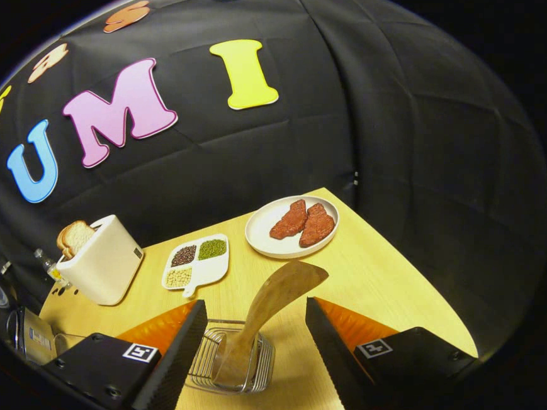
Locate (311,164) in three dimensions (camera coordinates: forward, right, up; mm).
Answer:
(674, 133, 158)

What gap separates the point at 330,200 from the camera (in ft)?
1.498

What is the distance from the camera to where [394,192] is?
65.3 cm

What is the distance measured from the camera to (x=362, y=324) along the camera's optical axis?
89mm

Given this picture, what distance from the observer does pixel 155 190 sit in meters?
0.532

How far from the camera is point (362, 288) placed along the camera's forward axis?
0.750 feet

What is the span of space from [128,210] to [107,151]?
22.8cm

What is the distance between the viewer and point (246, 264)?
34.9 centimetres

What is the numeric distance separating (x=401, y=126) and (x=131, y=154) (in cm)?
85.3

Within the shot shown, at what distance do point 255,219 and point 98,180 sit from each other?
0.516 m

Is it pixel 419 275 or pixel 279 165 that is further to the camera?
pixel 279 165

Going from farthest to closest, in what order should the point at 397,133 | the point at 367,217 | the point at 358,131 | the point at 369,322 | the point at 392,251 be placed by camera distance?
the point at 367,217
the point at 358,131
the point at 397,133
the point at 392,251
the point at 369,322

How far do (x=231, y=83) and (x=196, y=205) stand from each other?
0.443 meters

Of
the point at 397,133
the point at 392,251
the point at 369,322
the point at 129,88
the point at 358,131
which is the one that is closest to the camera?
the point at 369,322

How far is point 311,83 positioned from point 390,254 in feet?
2.070

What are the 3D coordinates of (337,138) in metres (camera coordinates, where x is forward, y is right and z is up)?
(0.669, 0.236, 0.274)

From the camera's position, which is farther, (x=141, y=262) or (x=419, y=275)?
(x=141, y=262)

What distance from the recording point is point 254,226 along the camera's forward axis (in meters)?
0.431

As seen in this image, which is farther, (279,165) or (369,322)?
(279,165)

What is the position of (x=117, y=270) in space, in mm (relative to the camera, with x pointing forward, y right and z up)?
(331, -349, -165)

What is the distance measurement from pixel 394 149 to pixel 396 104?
0.605 feet

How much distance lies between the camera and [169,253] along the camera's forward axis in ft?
1.462

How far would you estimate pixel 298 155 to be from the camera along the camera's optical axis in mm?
645
